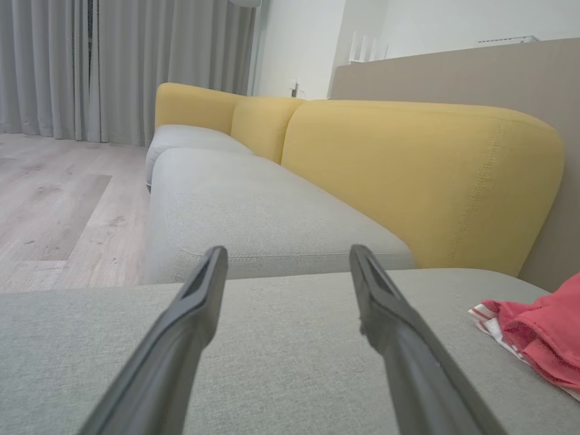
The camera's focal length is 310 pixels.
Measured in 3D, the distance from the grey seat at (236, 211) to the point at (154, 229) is 17.9 cm.
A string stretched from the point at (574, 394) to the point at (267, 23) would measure 329.8 cm.
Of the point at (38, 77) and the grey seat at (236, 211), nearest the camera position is the grey seat at (236, 211).
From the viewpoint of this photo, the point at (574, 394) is 25.8 cm away.
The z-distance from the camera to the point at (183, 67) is 316.6 cm.
